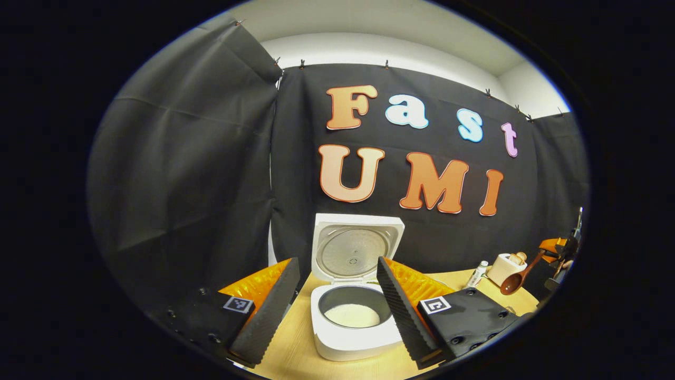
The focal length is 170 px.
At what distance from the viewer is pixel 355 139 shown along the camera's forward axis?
2.684 feet

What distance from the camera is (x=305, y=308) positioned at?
457mm

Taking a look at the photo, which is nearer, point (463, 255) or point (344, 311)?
point (344, 311)

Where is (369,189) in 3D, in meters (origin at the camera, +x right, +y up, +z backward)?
(0.157, 0.010, -0.824)

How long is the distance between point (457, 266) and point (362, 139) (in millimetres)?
1039

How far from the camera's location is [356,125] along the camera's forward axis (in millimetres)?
808

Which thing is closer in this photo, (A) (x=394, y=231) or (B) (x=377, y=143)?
(A) (x=394, y=231)

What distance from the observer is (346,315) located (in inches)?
15.19

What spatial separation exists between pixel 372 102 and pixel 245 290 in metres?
0.966

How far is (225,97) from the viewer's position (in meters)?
0.460

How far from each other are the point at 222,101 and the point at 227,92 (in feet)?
0.174

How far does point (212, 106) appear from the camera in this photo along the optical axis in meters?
0.411

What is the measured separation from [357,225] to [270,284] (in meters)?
0.312

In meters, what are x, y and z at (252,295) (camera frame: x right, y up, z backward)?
(-0.055, -0.076, -0.077)

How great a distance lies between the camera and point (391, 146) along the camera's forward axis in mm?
786

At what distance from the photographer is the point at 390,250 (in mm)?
436

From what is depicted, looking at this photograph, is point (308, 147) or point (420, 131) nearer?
point (420, 131)

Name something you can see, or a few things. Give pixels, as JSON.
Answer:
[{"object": "table", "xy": [295, 351]}, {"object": "wooden spoon", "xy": [519, 274]}]
